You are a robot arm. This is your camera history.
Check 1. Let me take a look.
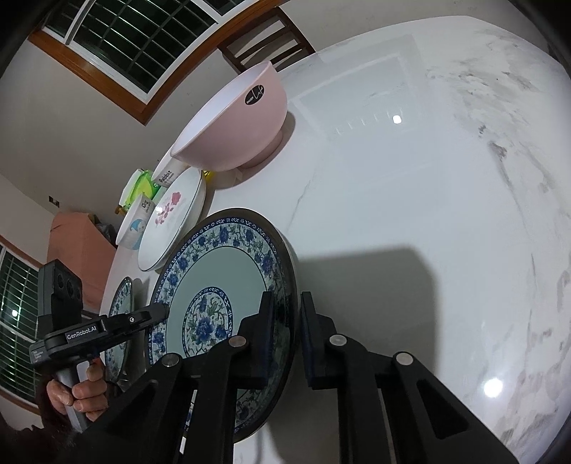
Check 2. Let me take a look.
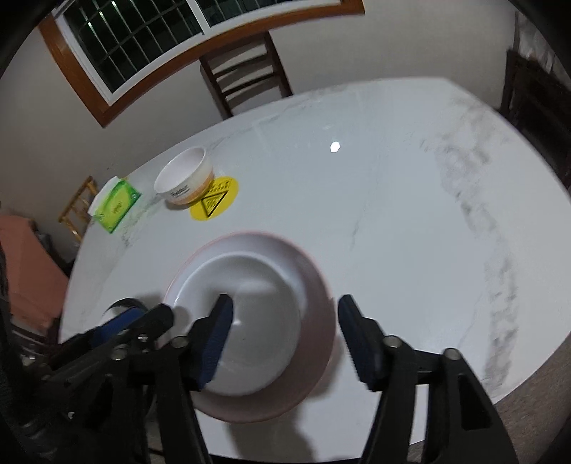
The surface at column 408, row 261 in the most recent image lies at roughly 208 mm from the camera.
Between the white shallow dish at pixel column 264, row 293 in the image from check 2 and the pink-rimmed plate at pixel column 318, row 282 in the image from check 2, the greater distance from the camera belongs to the white shallow dish.
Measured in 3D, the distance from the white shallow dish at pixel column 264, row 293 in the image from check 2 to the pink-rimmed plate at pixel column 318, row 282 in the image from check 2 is 49 mm.
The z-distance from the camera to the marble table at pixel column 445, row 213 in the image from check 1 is 99 mm.
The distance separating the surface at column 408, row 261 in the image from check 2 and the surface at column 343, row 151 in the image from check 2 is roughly 205 mm.
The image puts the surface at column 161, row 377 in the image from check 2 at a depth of 55 mm.
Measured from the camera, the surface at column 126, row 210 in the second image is 455 mm away.
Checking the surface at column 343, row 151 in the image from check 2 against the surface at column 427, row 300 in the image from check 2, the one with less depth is the surface at column 427, row 300 in the image from check 2.
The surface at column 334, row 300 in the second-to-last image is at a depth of 120 mm.
